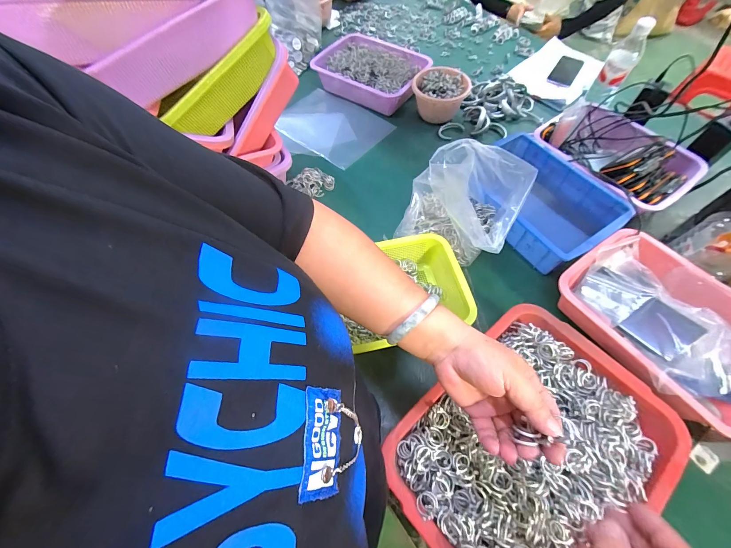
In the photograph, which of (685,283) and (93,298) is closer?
(93,298)

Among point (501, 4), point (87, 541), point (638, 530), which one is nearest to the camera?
point (87, 541)

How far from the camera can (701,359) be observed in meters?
0.440

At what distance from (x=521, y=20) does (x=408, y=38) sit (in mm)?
433

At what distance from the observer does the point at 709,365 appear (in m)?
0.441

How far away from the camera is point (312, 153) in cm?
80.5

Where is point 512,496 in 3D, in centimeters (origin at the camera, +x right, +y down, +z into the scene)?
(17.4, 26.3, 36.5)

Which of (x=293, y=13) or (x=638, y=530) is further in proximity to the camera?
(x=293, y=13)

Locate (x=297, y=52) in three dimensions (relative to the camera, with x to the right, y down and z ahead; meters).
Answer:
(-0.213, -0.696, 0.969)

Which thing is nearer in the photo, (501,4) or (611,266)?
(611,266)

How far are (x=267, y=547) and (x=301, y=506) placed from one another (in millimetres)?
20

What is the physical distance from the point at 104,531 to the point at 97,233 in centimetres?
10.9

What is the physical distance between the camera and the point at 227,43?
0.474 meters

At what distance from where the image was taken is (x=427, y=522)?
1.146 ft

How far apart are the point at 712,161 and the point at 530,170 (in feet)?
1.672

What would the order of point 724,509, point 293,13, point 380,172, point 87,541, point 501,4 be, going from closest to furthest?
point 87,541 → point 724,509 → point 380,172 → point 293,13 → point 501,4

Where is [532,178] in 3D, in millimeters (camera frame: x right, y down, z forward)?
(276, -157, 511)

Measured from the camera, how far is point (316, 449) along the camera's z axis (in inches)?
6.29

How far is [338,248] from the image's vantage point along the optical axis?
11.63 inches

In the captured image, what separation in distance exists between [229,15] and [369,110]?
19.26 inches

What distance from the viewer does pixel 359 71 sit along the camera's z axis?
2.770ft

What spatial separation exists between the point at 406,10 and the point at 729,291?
126.9cm

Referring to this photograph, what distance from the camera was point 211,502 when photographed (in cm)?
12.4
